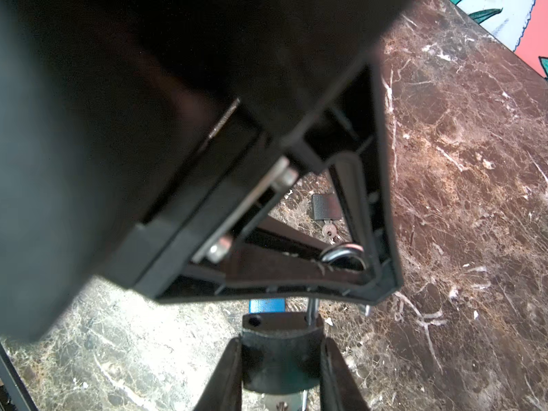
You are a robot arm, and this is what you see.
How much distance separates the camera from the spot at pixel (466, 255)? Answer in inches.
Approximately 10.4 inches.
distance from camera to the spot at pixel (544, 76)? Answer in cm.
It's 35.8 centimetres away.
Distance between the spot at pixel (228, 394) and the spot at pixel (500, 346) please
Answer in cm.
Roughly 32.7 centimetres in a straight line.
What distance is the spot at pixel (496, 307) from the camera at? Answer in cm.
About 24.9 centimetres from the camera.
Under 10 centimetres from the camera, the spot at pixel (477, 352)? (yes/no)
No
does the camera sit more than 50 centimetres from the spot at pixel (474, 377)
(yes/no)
No
